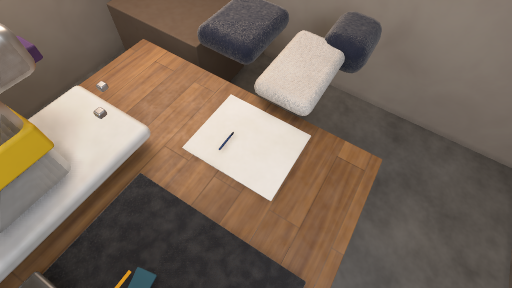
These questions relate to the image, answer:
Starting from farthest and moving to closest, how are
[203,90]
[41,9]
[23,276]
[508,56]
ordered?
[41,9]
[508,56]
[203,90]
[23,276]

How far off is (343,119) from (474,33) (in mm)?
976

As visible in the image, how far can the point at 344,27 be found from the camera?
1.413m

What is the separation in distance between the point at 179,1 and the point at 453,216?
2.463 m

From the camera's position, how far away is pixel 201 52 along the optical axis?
5.970 feet

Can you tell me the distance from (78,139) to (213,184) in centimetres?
53.3

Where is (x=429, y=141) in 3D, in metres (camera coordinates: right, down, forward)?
(1.404, -0.020, 2.204)

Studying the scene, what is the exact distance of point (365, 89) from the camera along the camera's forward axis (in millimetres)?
2310

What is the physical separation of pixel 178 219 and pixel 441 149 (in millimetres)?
2130

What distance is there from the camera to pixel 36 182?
33.79 inches

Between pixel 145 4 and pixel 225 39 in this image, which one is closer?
pixel 225 39

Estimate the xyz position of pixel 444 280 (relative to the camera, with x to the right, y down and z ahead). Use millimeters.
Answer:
(1143, 828, 1652)

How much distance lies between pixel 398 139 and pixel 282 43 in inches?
50.17

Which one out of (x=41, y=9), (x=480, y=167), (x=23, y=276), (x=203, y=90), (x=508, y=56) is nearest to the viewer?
(x=23, y=276)

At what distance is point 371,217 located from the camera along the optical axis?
1834 mm

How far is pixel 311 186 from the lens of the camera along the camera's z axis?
1.108 metres

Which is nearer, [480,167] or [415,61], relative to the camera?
[415,61]

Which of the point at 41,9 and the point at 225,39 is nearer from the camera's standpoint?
the point at 225,39

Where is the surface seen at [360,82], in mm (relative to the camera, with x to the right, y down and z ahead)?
(877, -516, 2287)

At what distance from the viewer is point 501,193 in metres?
1.993

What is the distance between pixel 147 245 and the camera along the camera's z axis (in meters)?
0.937

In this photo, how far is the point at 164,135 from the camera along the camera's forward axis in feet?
3.917

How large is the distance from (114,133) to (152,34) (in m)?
1.123
